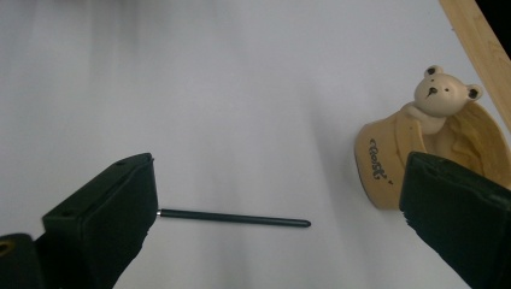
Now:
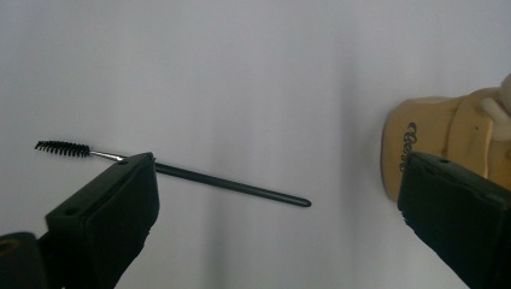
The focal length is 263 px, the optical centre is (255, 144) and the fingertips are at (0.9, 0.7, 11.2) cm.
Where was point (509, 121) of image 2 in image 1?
[428, 117]
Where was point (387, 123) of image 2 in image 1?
[356, 145]
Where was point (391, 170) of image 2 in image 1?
[369, 181]
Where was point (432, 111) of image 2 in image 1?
[382, 126]
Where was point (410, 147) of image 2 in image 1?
[375, 157]
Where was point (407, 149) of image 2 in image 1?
[374, 160]
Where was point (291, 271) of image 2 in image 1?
out of view
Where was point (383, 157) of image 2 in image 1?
[361, 172]
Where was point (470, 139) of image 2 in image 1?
[410, 137]
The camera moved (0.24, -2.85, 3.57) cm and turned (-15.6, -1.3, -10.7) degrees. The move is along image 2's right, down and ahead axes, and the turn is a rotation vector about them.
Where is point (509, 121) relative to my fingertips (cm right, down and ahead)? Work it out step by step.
Match in image 1: (428, 117)
Lens distortion: small
With the camera's turn undone = (428, 117) rotated by (15.6, 1.3, 10.7) degrees = (455, 77)
Shift in x = 455 - 509 = -54 px
Pixels from centre = 455 - 255 = 200 px
Depth = (focal length * move right - pixels from centre * move ahead) / shift = (263 * 0.24 - 200 * 3.57) / (-54) = (63.12 - 714) / (-54) = -650.88 / (-54) = 12.1 cm
Right of the camera = (x - centre x) * depth / focal length = (509 - 255) * 12.1 / 263 = 11.7 cm
Down from the camera = (y - centre y) * depth / focal length = (121 - 144) * 12.1 / 263 = -1.1 cm
Offset = (right, down, depth) - fingertips = (11.7, -1.1, 12.1) - (0.9, 0.7, 11.2) = (10.8, -1.8, 0.9) cm
Between the fingers? no
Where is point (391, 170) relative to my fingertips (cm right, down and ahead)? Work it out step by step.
Match in image 1: (369, 181)
Lens distortion: small
With the camera's turn undone = (369, 181) rotated by (15.6, 1.3, 10.7) degrees = (373, 131)
Shift in y = 131 - 170 = -39 px
Pixels from centre = 131 - 144 = -13 px
Depth = (focal length * move down - pixels from centre * move ahead) / shift = (263 * (-2.85) - (-13) * 3.57) / (-39) = (-749.55 - (-46.41)) / (-39) = -703.14 / (-39) = 18.0 cm
Right of the camera = (x - centre x) * depth / focal length = (391 - 255) * 18.0 / 263 = 9.3 cm
Down from the camera = (y - centre y) * depth / focal length = (170 - 144) * 18.0 / 263 = 1.8 cm
Offset = (right, down, depth) - fingertips = (9.3, 1.8, 18.0) - (0.9, 0.7, 11.2) = (8.4, 1.1, 6.8) cm
Between the fingers? no
